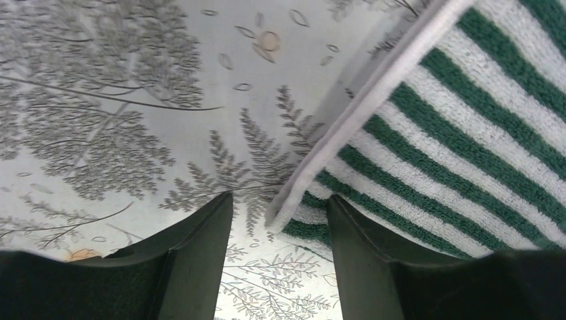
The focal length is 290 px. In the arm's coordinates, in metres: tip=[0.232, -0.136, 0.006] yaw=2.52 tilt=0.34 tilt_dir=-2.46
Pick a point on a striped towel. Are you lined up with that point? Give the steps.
Striped towel: pixel (441, 155)
Where the gripper would land: (278, 195)
Offset right in the picture: about 0.080 m
Offset up in the picture: about 0.024 m
Picture right, in the arm's axes = (cos(yaw), sin(yaw)) = (cos(2.52), sin(2.52)) = (-0.813, 0.582)
Picture up, in the arm's axes = (-sin(yaw), cos(yaw)) = (-0.582, -0.813)
Move = offset right * picture right + offset up * picture up = 0.080 * (-0.813, 0.582) + 0.024 * (-0.582, -0.813) = (-0.079, 0.027) m
New position = tip + move = (0.232, -0.136) + (-0.079, 0.027) = (0.153, -0.109) m
Length of the move = sqrt((-0.079)^2 + 0.027^2) = 0.083 m
Lined up (within 0.02 m)? 0.083 >= 0.02, so no
